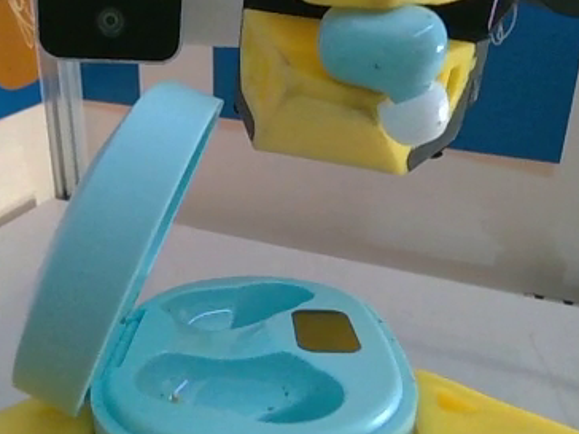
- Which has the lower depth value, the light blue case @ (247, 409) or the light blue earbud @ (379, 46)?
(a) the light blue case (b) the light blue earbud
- a
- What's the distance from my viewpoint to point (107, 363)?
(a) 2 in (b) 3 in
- b
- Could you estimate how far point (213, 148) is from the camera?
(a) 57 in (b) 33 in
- b
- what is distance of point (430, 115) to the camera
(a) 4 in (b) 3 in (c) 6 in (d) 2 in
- a
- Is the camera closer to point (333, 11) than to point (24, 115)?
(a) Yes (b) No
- a
